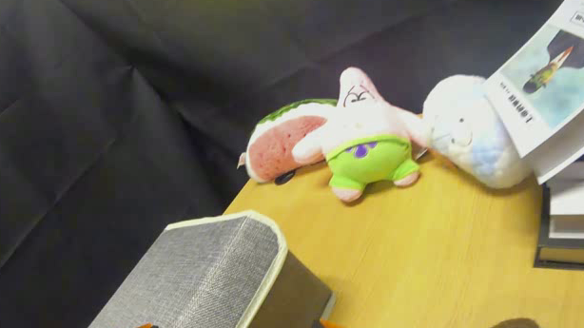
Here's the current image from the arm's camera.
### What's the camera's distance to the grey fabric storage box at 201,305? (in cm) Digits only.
21.1

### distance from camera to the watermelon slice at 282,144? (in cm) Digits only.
60.2

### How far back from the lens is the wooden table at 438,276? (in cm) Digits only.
28.3

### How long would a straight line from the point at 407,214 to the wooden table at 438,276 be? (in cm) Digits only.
12.2

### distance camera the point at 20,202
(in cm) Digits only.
64.9

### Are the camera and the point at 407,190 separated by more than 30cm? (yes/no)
Yes

